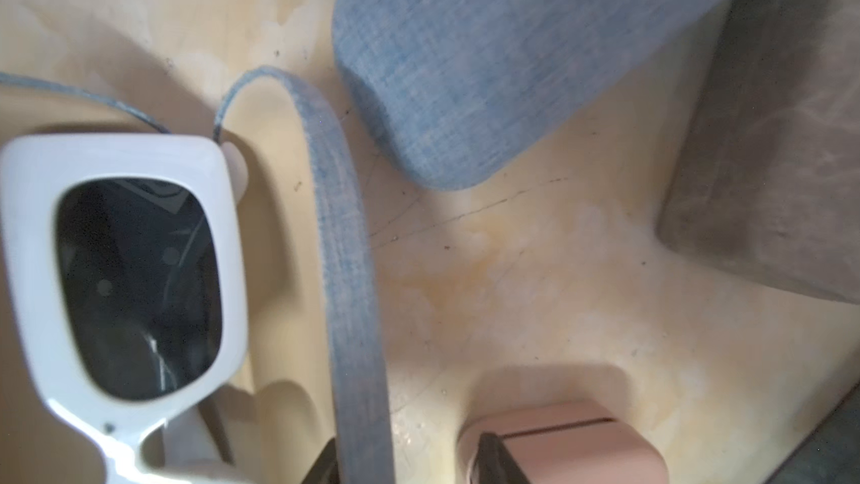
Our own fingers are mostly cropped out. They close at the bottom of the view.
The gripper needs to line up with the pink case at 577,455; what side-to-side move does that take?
Best guess: 2.2 inches right.
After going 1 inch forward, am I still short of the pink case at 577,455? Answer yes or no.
no
